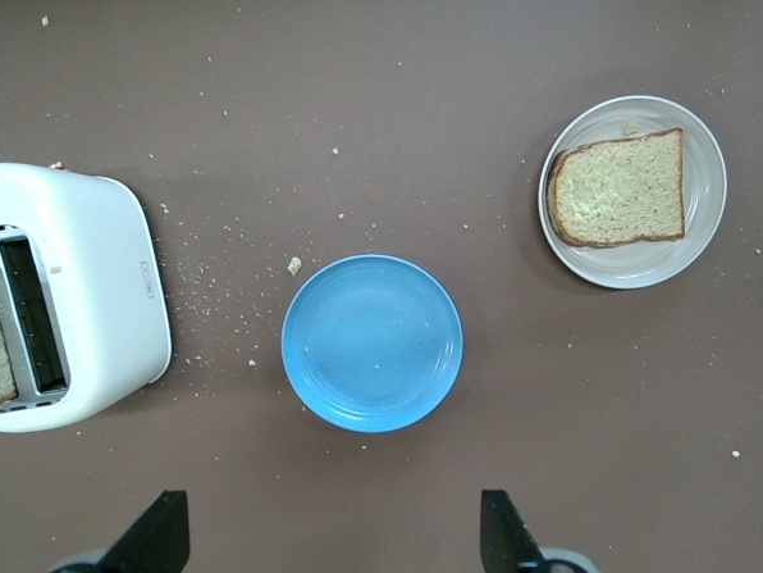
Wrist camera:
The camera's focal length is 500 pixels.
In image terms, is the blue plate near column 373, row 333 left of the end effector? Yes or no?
no
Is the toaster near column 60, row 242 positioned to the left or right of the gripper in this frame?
left
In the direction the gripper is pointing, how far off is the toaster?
23.7 centimeters
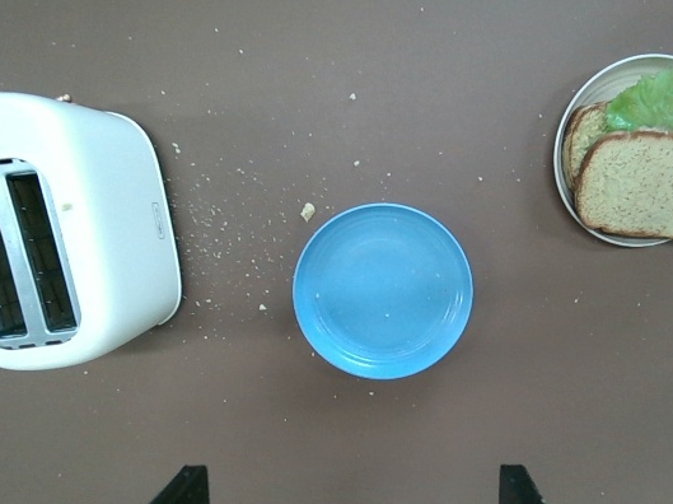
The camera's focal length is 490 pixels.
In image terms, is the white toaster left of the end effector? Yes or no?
yes
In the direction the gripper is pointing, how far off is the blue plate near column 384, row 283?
39.9 centimeters
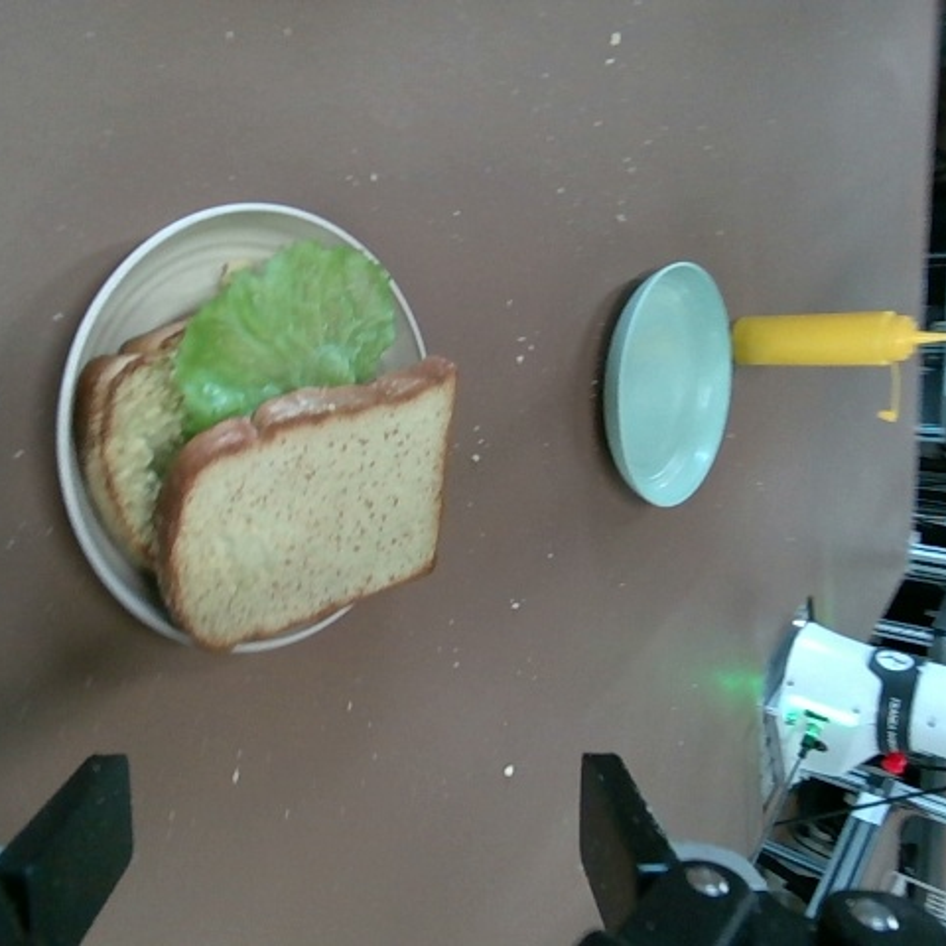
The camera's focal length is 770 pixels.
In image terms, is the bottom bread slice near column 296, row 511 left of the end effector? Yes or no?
yes
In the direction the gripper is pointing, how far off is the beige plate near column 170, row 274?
16.4 centimeters
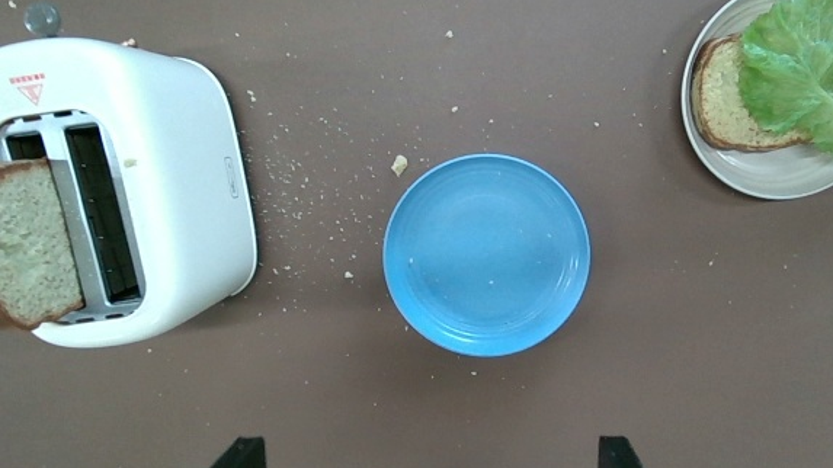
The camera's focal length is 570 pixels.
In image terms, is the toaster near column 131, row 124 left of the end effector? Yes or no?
yes
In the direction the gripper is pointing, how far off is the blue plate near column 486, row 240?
39.4 centimeters
